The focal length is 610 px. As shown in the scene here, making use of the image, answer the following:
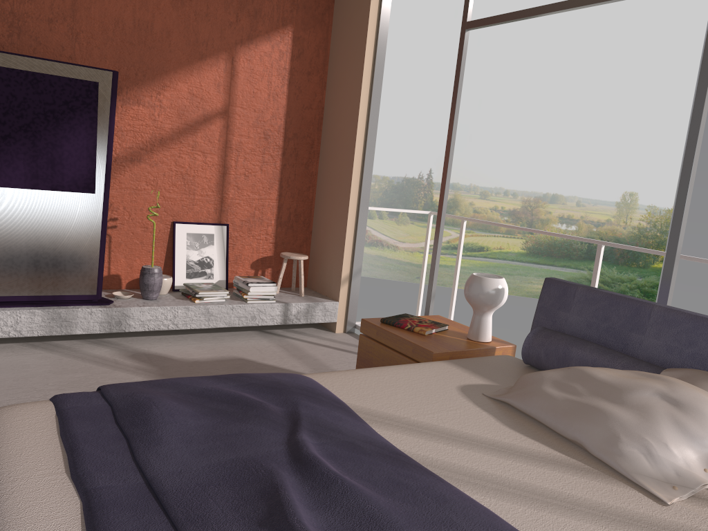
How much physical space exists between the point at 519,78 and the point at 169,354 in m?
19.2

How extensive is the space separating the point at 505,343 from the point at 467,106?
62.6 feet

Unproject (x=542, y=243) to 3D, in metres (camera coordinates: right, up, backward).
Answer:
(6.57, 0.78, -21.39)

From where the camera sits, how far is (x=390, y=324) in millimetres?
3293

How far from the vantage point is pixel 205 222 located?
501 centimetres

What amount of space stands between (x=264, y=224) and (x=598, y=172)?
18.2 m

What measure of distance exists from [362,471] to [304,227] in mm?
4051

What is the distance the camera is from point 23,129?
384cm

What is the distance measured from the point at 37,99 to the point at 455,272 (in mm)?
3356

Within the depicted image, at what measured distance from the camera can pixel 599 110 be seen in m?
20.6

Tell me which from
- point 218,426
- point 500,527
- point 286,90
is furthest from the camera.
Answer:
point 286,90

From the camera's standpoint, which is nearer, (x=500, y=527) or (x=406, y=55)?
(x=500, y=527)

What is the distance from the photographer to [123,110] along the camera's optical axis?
14.8 ft

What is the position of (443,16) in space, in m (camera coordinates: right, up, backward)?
(3.03, 8.42, -20.78)

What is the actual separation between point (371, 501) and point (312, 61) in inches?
177

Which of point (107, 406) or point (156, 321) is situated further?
point (156, 321)

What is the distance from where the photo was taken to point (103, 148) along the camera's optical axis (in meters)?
4.11

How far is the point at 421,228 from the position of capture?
21.8 metres

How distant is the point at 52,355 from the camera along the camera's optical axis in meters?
3.92

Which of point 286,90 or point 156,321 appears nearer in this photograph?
point 156,321

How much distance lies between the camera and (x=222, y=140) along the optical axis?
16.3ft

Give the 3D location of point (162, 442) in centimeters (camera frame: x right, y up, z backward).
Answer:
(-50, -46, -161)

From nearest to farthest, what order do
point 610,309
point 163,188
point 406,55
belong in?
1. point 610,309
2. point 163,188
3. point 406,55
